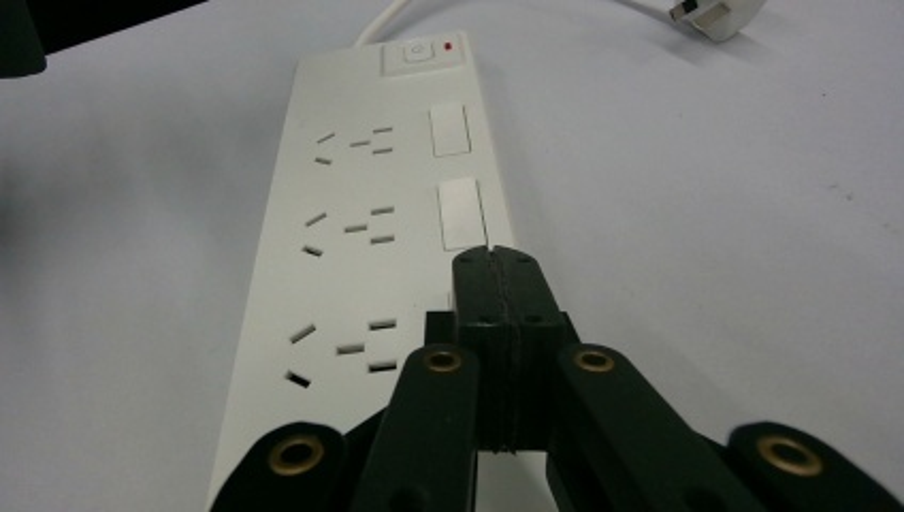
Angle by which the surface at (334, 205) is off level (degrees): 1
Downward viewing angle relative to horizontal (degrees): 53
